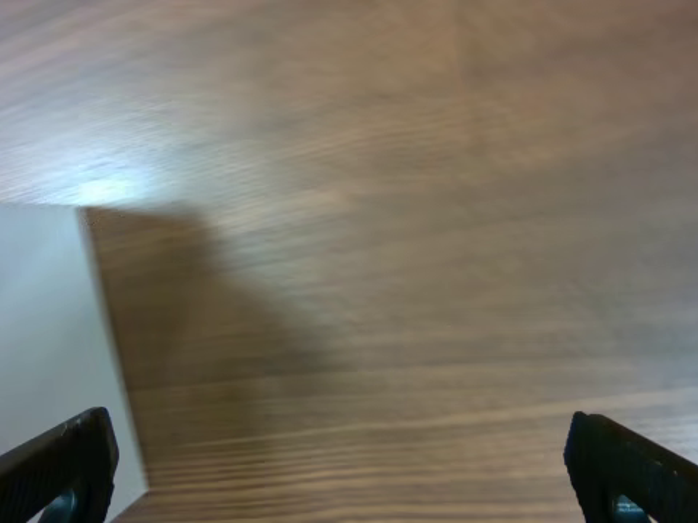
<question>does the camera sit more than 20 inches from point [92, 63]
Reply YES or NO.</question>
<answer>NO</answer>
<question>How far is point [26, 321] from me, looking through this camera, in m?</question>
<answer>about 0.242 meters</answer>
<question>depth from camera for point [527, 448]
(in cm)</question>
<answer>about 23.9 centimeters</answer>
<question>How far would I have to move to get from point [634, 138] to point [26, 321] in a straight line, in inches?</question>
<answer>about 12.3 inches</answer>
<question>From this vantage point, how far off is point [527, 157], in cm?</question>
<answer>about 22.8 centimeters</answer>
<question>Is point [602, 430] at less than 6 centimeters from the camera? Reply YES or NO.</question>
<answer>NO</answer>
